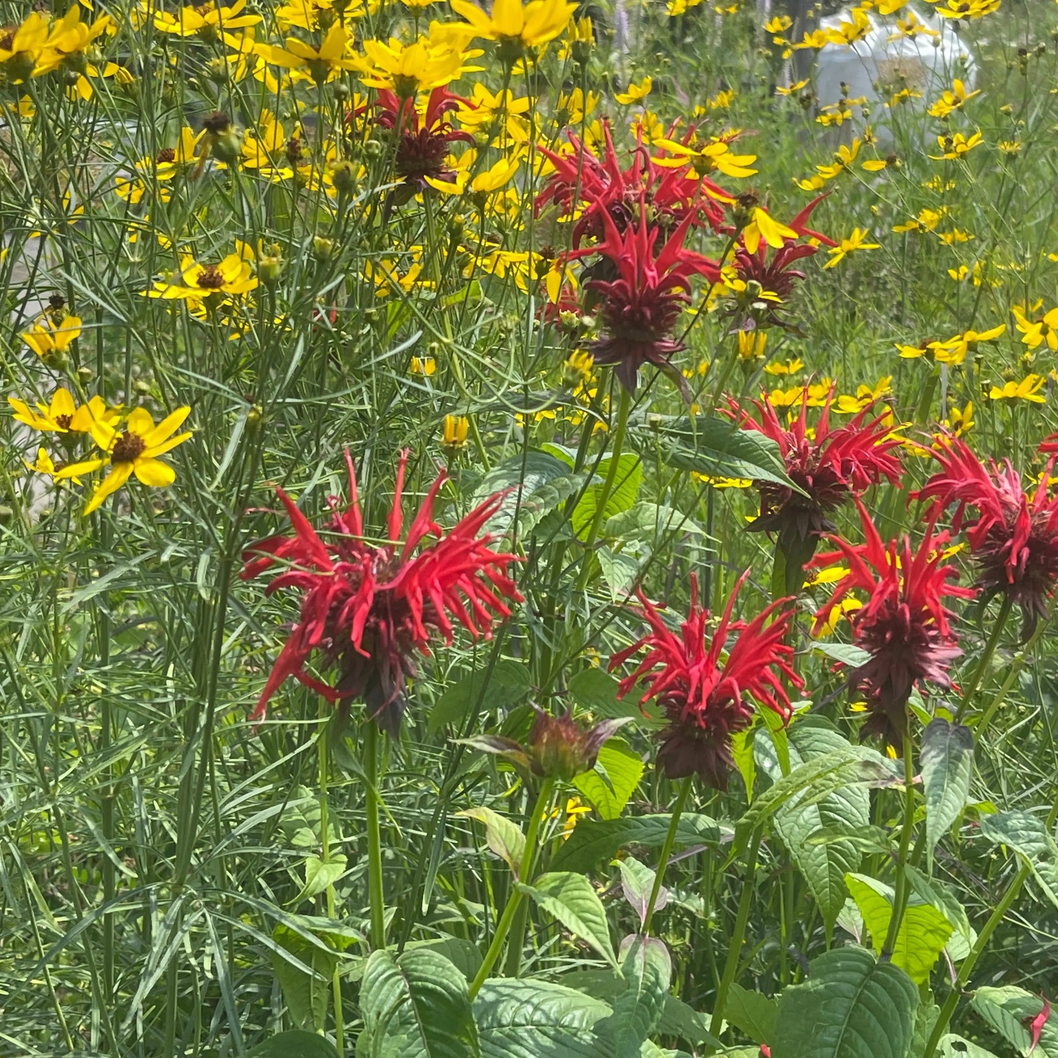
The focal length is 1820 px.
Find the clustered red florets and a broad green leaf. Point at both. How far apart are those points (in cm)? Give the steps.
Clustered red florets: at (381, 596), depth ≈ 45.5 cm
Broad green leaf: at (820, 817), depth ≈ 53.9 cm
Offset across the image ≈ 14.1 cm
Depth offset = 53.9 - 45.5 = 8.4 cm
Straight-line distance = sqrt(offset across the image^2 + depth offset^2) = sqrt(14.1^2 + 8.4^2) = 16.4 cm
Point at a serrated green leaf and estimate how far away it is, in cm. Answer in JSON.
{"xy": [627, 834], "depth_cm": 51.6}
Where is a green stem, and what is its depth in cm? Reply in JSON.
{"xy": [374, 836], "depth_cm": 47.5}
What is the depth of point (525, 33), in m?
0.508
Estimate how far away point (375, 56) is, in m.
0.503
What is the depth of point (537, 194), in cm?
59.0
